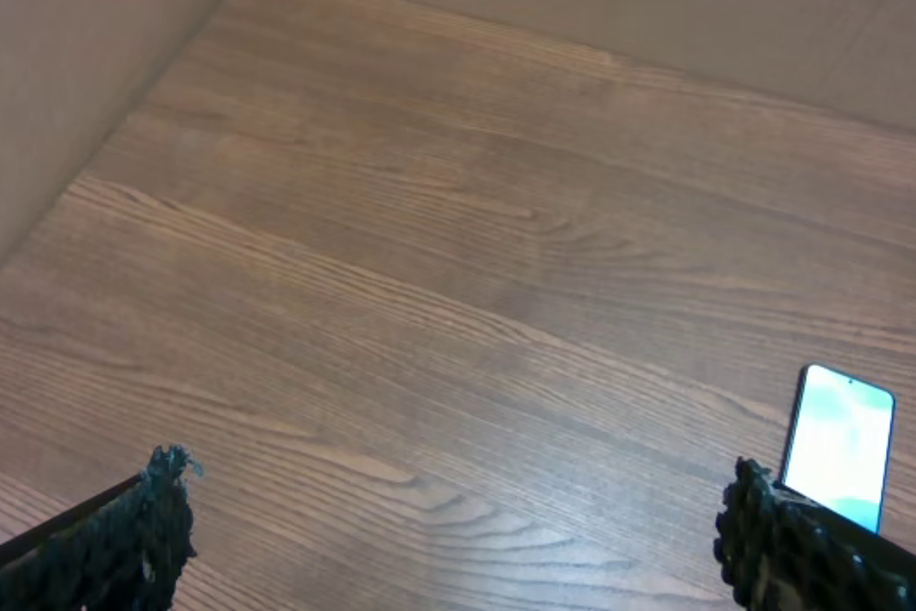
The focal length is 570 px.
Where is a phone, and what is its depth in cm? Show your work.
Pixel: (841, 425)
Edge pixels: (790, 437), (889, 457)
Span in pixels = sqrt((889 - 790)**2 + (457 - 437)**2) = 101 px
Physical span ~ 8.0 cm
Distance = focal length * physical span / span in pixels = 570 * 8.0 / 101 = 45.1 cm
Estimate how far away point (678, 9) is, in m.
0.610
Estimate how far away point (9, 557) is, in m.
0.063
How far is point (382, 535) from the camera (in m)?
0.448
